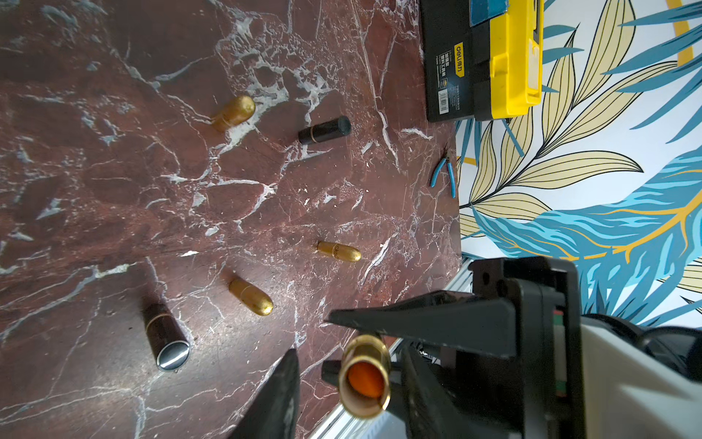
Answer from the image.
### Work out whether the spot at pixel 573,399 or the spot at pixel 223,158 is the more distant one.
spot at pixel 223,158

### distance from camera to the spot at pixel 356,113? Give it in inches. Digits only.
15

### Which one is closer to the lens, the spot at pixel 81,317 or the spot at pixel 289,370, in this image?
spot at pixel 289,370

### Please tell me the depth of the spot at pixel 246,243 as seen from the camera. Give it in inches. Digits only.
11

